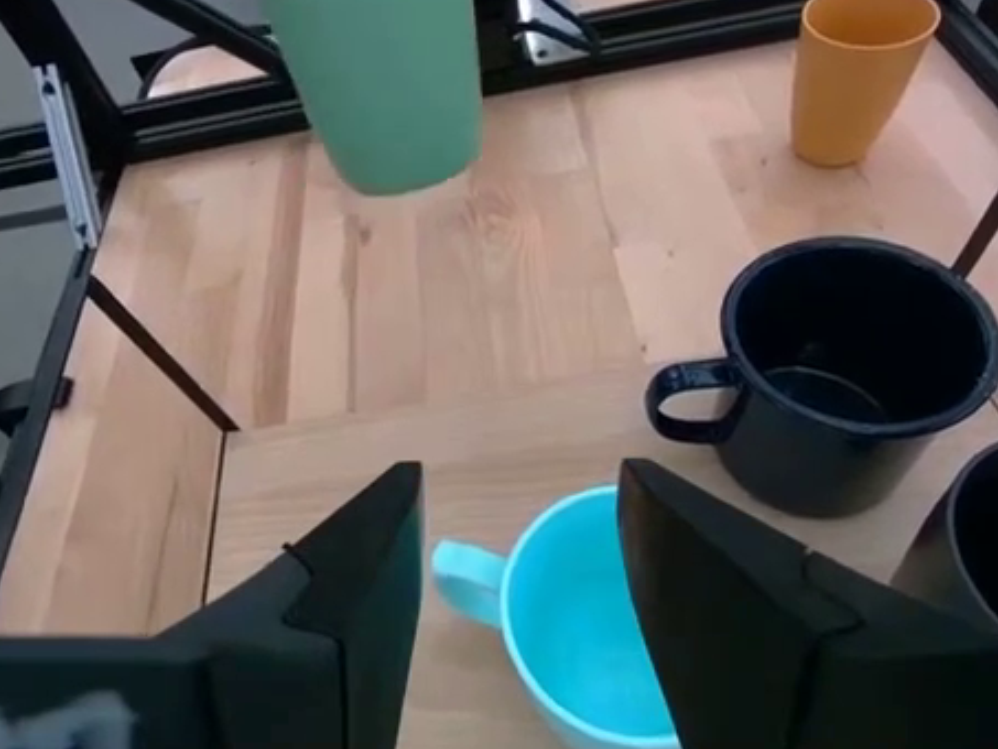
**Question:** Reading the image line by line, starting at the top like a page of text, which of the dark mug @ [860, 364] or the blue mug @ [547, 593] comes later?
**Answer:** the blue mug

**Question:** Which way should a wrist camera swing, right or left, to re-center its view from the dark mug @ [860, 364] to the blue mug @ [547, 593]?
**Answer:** left

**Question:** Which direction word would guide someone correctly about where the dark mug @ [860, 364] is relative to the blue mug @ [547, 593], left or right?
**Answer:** right

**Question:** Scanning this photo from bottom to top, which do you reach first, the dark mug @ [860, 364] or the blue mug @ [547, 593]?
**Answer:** the blue mug

